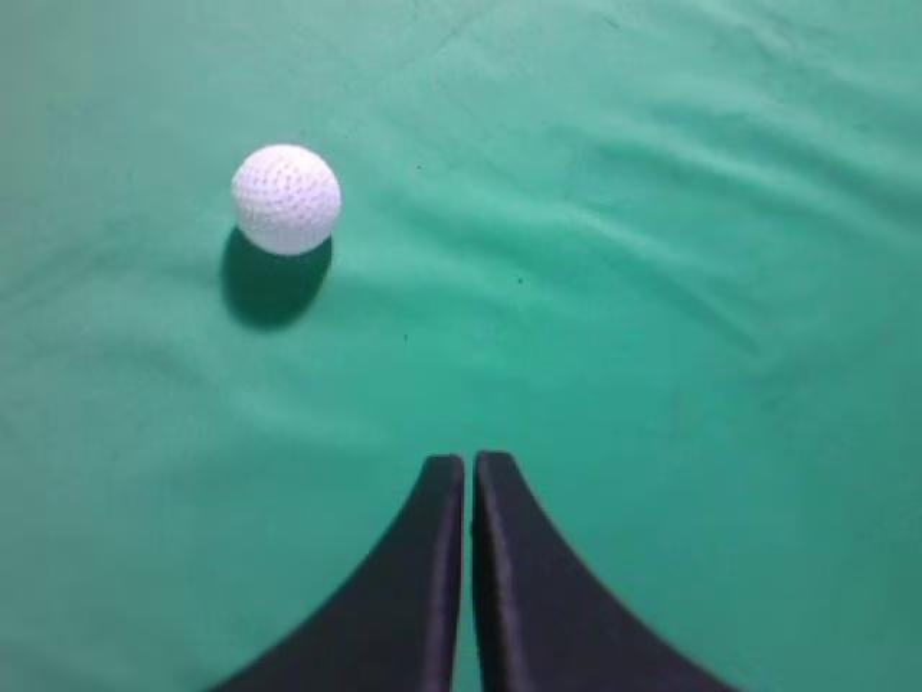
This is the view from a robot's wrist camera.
<question>In this image, is the white dimpled ball narrower than 0.02 m?</question>
<answer>nope</answer>
<question>Depth to the white dimpled ball, please. Measure in m. Number only.</question>
<answer>0.248</answer>
